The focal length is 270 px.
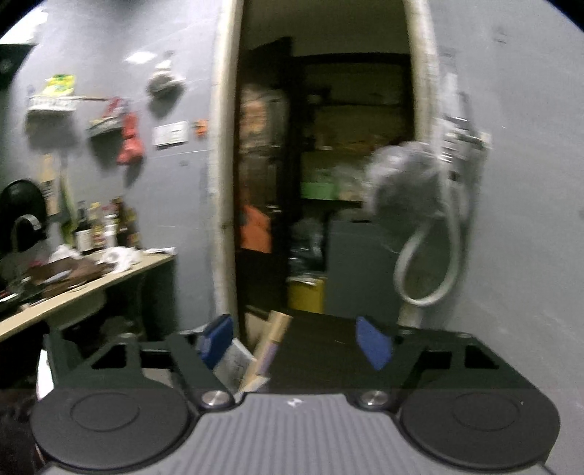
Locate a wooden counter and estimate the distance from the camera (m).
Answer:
(91, 287), 0.711 m

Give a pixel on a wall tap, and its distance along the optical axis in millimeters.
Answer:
(461, 137), 515 millimeters

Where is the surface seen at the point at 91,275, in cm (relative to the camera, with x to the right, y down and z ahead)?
(-71.8, 6.4, 75.1)

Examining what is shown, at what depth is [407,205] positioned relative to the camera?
61.1 cm

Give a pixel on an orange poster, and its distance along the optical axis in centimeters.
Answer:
(255, 228), 182.9 centimeters

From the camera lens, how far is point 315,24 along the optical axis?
4.465ft

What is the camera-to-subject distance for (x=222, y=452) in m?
0.038

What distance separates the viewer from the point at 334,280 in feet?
4.253

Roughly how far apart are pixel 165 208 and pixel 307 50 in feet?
5.367

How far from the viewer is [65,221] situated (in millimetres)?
935

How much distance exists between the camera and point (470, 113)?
1.835ft

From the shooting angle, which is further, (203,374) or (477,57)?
(477,57)

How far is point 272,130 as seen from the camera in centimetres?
159.0

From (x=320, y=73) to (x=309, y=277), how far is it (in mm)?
1585

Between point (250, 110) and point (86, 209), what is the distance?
1197mm

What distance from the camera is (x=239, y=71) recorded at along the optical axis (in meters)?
0.886

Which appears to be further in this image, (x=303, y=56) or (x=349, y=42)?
(x=303, y=56)

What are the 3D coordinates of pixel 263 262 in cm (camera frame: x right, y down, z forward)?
(-22.3, 4.1, 185.8)

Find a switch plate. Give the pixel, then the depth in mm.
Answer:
[171, 133], 936 mm

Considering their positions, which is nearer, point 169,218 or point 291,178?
point 169,218

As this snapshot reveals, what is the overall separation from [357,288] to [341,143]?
1194mm
